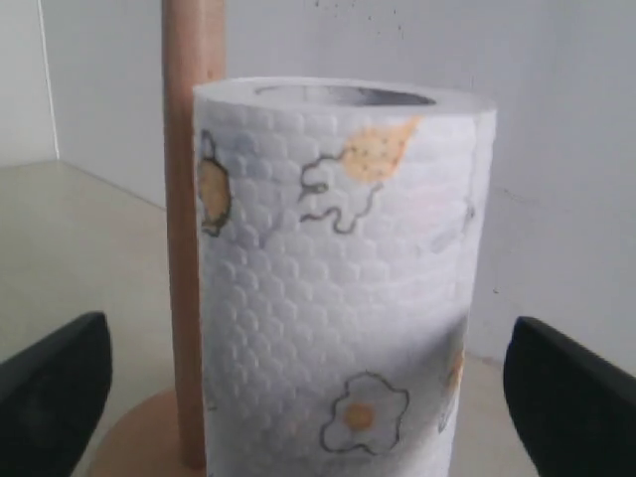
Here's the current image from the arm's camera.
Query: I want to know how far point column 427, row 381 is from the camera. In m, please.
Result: about 0.118 m
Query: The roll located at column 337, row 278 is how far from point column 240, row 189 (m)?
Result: about 0.028 m
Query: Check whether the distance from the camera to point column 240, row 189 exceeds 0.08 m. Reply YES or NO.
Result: YES
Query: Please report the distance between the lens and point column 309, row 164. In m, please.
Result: about 0.096 m
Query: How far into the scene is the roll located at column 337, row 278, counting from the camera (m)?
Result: about 0.103 m
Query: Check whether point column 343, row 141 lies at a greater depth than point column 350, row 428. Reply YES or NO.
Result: NO
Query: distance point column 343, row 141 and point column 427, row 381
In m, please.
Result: about 0.063 m
